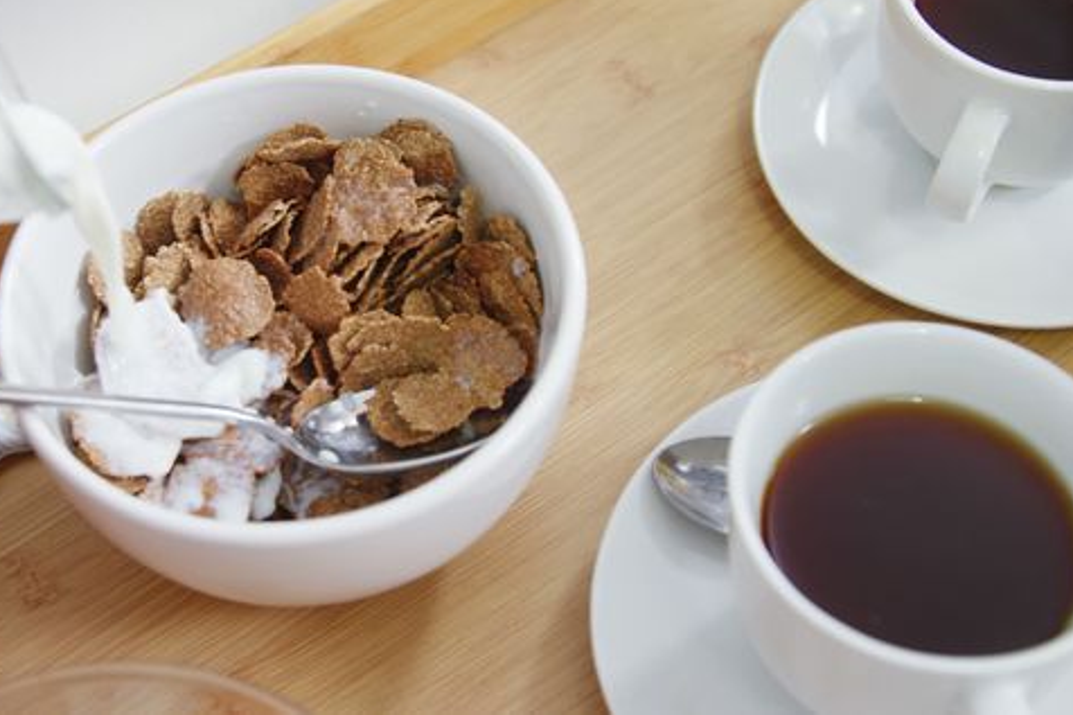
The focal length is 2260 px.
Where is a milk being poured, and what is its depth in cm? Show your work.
Position in the image: (147, 346)
Edge pixels: (48, 120), (228, 517)
Span in pixels = sqrt((228 - 48)^2 + (517 - 120)^2) = 436 px
Physical span: about 10.3 cm
Depth = focal length * physical span / span in pixels = 2260 * 10.3 / 436 = 53.4 cm
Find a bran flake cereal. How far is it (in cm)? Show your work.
Position in the image: (337, 310)
Edge pixels: (102, 472), (481, 206)
Span in pixels = sqrt((481 - 102)^2 + (472 - 206)^2) = 463 px
Physical span: about 11.3 cm
Depth = focal length * physical span / span in pixels = 2260 * 11.3 / 463 = 55.2 cm
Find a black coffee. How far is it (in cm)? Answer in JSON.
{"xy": [927, 528], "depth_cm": 50.1}
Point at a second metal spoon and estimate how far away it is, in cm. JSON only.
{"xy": [309, 440], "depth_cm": 53.4}
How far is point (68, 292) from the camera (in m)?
0.55
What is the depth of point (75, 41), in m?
0.66
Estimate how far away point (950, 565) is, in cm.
49.4
